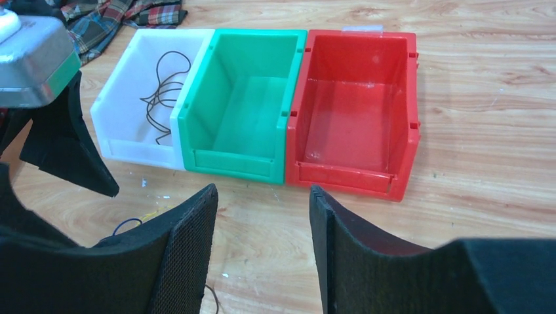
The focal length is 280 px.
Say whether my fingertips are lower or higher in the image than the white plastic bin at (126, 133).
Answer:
lower
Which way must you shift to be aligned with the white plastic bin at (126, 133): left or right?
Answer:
left
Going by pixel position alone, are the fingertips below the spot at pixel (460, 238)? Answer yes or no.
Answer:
no
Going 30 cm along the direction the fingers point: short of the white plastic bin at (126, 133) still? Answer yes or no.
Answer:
no
